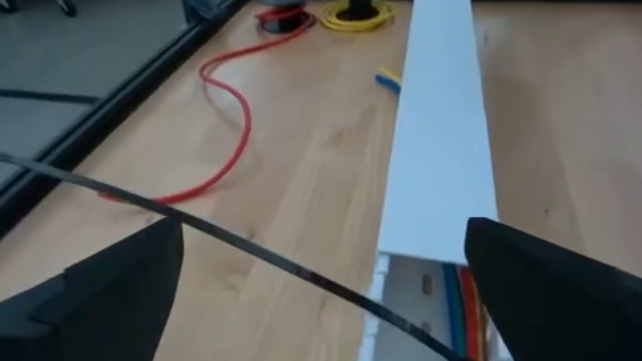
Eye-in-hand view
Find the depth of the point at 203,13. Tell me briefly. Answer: Somewhere near 49.2 cm.
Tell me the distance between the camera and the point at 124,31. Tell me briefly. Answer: About 240.9 cm.
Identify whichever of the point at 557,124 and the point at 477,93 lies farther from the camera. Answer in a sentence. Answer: That's the point at 557,124.
